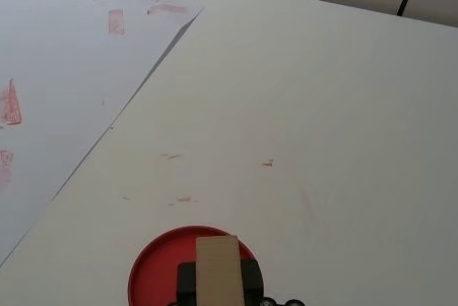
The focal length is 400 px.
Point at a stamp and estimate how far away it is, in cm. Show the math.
Location: (218, 277)
Edge pixels: (196, 297), (243, 293)
Apparent span = √((243 − 196)² + (297 − 293)²) = 47 px
Actual span ≈ 1.7 cm
Depth = focal length × actual span ÷ apparent span = 400 × 1.7 ÷ 47 = 14.5 cm
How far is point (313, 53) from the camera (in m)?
0.329
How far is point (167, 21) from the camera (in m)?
0.348
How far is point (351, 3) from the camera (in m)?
0.398
